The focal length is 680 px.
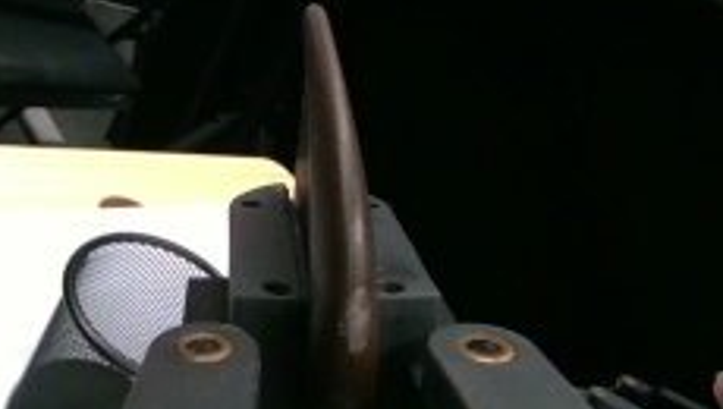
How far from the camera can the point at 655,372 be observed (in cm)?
117.5

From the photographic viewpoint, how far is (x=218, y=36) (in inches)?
59.27

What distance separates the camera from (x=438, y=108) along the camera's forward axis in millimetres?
1421

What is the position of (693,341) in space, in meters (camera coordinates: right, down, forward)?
(0.512, 0.217, 1.143)

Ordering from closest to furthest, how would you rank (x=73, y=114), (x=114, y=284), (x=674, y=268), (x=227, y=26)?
(x=114, y=284) < (x=674, y=268) < (x=227, y=26) < (x=73, y=114)

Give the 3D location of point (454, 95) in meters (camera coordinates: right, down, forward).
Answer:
(0.175, -0.211, 1.400)

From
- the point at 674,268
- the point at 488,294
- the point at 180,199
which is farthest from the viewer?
the point at 488,294

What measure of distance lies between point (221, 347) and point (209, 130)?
1531mm

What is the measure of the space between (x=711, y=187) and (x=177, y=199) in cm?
88.7

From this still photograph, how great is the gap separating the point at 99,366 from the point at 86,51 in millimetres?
1003

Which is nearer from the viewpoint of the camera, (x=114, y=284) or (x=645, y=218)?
(x=114, y=284)

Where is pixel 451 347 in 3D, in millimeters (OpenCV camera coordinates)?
(10, 16, 79)

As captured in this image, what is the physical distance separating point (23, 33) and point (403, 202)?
0.805 metres

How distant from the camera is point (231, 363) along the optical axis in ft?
0.238

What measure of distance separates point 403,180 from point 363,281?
4.559ft

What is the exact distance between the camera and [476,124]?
1.374 metres

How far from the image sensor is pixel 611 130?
1.229m

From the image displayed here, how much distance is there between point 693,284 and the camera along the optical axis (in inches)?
45.14

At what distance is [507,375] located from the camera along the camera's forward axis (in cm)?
7.4

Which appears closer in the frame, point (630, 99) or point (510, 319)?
point (630, 99)

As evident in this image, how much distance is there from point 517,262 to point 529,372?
1.283 m

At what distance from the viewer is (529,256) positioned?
1.313 meters

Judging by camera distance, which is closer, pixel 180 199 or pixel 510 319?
pixel 180 199
